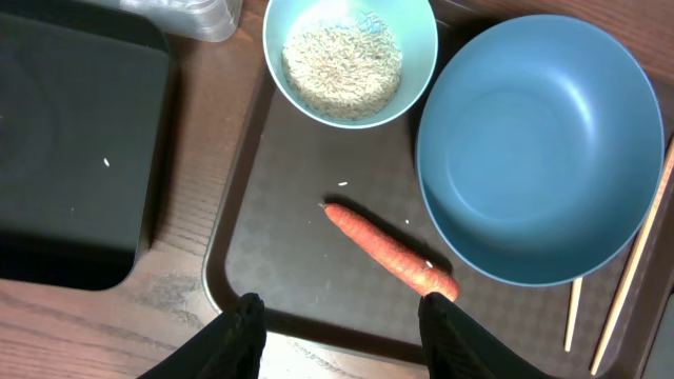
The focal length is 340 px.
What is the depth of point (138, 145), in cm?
26.2
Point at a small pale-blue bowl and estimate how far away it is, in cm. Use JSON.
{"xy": [423, 53], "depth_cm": 24.6}
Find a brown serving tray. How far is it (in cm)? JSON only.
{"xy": [276, 276], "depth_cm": 28.1}
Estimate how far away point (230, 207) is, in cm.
27.2
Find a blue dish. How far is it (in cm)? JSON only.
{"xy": [537, 147], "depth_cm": 29.9}
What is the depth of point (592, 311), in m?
0.32
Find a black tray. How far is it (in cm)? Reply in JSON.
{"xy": [63, 158], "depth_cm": 25.7}
